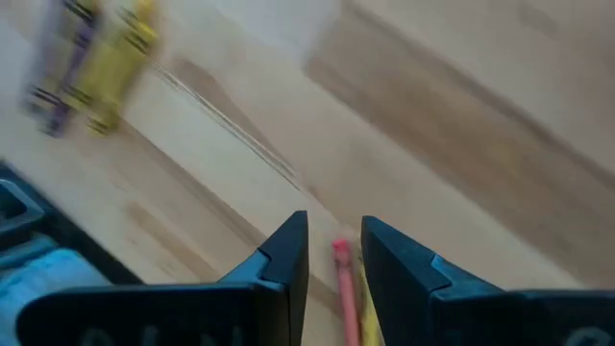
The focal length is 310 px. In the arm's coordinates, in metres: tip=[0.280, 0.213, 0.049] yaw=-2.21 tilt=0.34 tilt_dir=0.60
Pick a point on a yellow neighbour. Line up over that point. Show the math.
Yellow neighbour: at (361, 298)
Going straight down, the gripper lands at: (368, 183)
Error right in the picture ≈ -0.001 m
Error up in the picture ≈ -0.068 m
Picture right, in the arm's axes = (cos(yaw), sin(yaw)) = (cos(-2.21), sin(-2.21)) = (-0.597, -0.803)
Picture up, in the arm's axes = (-sin(yaw), cos(yaw)) = (0.803, -0.597)
Move = error right * picture right + error up * picture up = -0.001 * (-0.597, -0.803) + (-0.068) * (0.803, -0.597) = (-0.054, 0.041) m
New position = tip + move = (0.280, 0.213) + (-0.054, 0.041) = (0.226, 0.254) m
Length of the move = sqrt((-0.054)^2 + 0.041^2) = 0.068 m
Lined up to begin with (within 0.02 m)? 0.068 >= 0.02, so no
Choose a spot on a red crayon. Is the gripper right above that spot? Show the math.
Red crayon: at (343, 279)
Going straight down, the gripper lands at: (368, 183)
Error right in the picture ≈ -0.010 m
Error up in the picture ≈ -0.055 m
Picture right, in the arm's axes = (cos(yaw), sin(yaw)) = (cos(-2.21), sin(-2.21)) = (-0.597, -0.803)
Picture up, in the arm's axes = (-sin(yaw), cos(yaw)) = (0.803, -0.597)
Move = error right * picture right + error up * picture up = -0.010 * (-0.597, -0.803) + (-0.055) * (0.803, -0.597) = (-0.038, 0.041) m
New position = tip + move = (0.280, 0.213) + (-0.038, 0.041) = (0.242, 0.254) m
Length of the move = sqrt((-0.038)^2 + 0.041^2) = 0.056 m
Lined up (within 0.02 m)? 0.056 >= 0.02, so no
